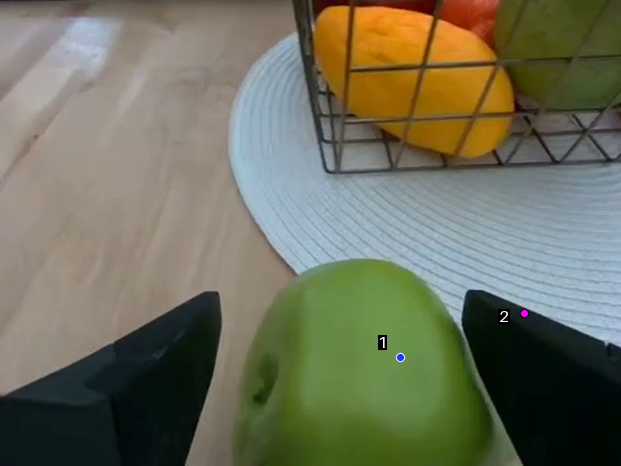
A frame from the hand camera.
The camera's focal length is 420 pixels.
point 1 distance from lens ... 9 cm
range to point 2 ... 9 cm
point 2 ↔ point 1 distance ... 3 cm
